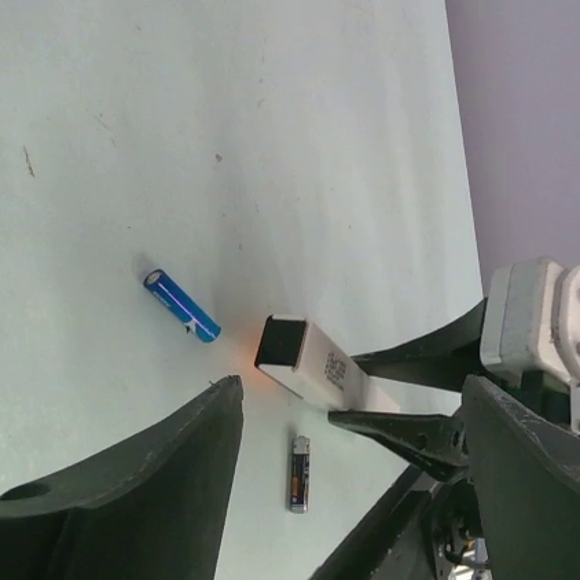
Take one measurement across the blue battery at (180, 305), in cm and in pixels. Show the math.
Physical size ≈ 4.4 cm
Edges: (149, 274), (214, 339)
Apparent size = √((214 − 149)² + (339 − 274)²) = 92 px
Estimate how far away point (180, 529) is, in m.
0.097
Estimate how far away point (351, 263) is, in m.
0.413
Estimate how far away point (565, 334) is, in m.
0.189
